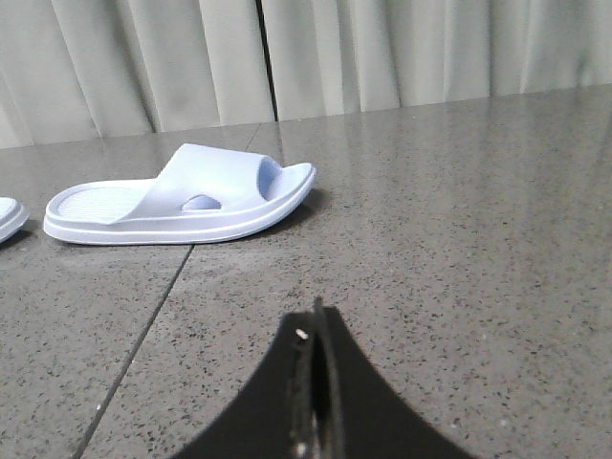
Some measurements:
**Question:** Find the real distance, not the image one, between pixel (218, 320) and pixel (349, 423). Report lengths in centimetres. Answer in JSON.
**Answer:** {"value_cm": 22.2}

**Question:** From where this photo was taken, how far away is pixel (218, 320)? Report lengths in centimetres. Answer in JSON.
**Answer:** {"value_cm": 28.0}

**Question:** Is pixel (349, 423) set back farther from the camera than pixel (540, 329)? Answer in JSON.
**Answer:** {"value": false}

